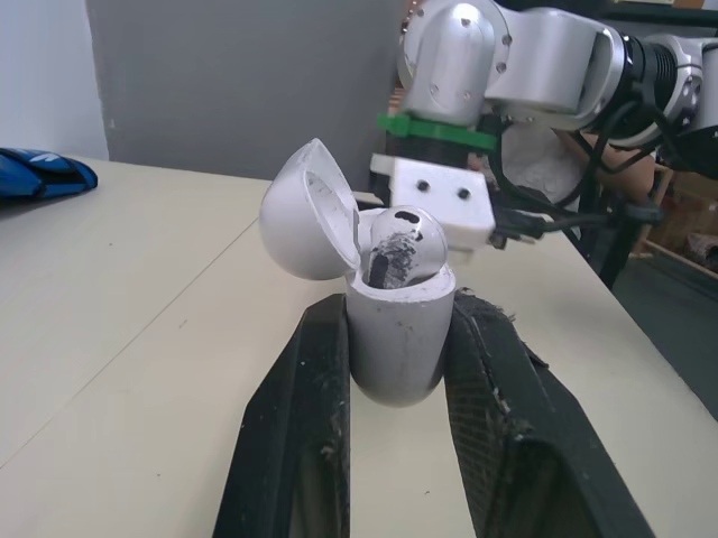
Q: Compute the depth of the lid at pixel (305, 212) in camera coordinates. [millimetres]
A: 79 mm
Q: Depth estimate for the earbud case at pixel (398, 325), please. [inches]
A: 3.0 in
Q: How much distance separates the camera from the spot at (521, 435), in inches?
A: 2.3 in
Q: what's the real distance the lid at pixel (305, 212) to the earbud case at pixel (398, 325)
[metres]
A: 0.026 m
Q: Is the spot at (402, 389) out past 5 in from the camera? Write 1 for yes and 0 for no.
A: 0
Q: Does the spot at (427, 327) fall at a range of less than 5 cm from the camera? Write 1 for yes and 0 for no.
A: 0
